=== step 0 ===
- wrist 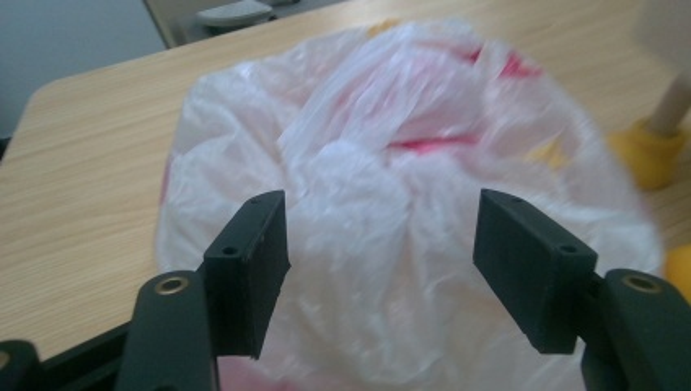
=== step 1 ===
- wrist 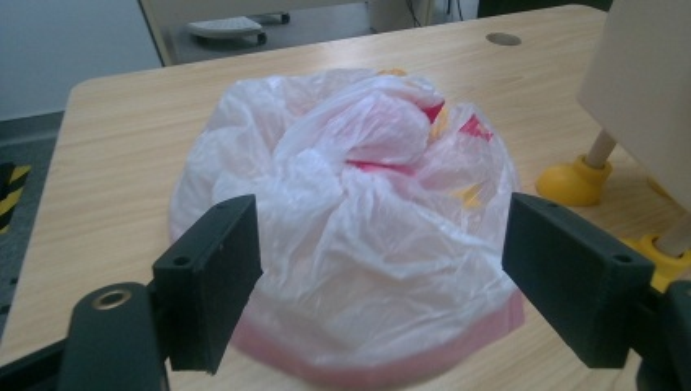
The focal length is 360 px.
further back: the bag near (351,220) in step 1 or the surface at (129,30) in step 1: The surface at (129,30) in step 1
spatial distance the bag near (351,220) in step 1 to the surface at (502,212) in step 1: 103 millimeters
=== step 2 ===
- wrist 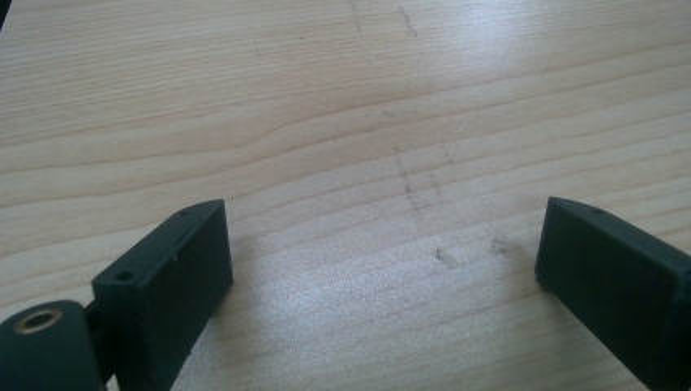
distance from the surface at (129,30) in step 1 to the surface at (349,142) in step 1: 1375 millimeters
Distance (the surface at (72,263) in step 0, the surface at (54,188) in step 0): 83 millimeters
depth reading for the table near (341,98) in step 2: 133 millimeters
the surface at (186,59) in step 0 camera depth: 367 millimeters
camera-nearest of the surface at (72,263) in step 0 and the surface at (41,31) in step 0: The surface at (72,263) in step 0
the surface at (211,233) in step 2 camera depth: 79 millimeters
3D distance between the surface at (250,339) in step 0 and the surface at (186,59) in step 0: 372 millimeters
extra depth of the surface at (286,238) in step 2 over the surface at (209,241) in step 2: 31 millimeters
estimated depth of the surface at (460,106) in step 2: 132 millimeters
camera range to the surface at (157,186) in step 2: 117 millimeters
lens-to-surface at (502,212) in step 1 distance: 217 millimeters
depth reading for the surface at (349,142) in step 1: 205 millimeters
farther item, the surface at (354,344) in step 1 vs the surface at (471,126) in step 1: The surface at (471,126) in step 1
